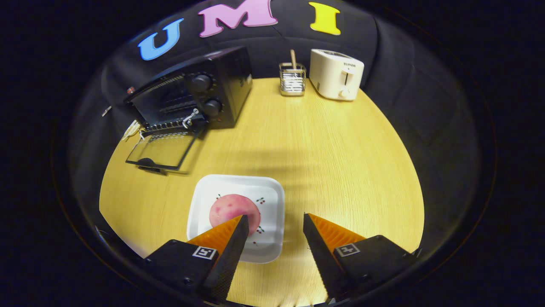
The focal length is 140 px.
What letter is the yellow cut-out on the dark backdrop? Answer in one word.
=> I
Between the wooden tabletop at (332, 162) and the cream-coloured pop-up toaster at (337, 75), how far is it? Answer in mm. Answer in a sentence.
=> The cream-coloured pop-up toaster at (337, 75) and the wooden tabletop at (332, 162) are 272 millimetres apart.
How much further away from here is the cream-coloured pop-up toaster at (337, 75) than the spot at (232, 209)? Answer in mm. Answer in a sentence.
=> Along the viewing axis, the cream-coloured pop-up toaster at (337, 75) lies beyond the spot at (232, 209) by 78 millimetres.
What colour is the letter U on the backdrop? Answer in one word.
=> Blue
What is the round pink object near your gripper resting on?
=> A white square dish
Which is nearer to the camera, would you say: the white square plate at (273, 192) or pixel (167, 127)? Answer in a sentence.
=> Of the white square plate at (273, 192) and pixel (167, 127), the camera is closer to the white square plate at (273, 192).
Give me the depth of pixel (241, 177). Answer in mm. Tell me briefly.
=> Pixel (241, 177) sits 233 millimetres from the camera.
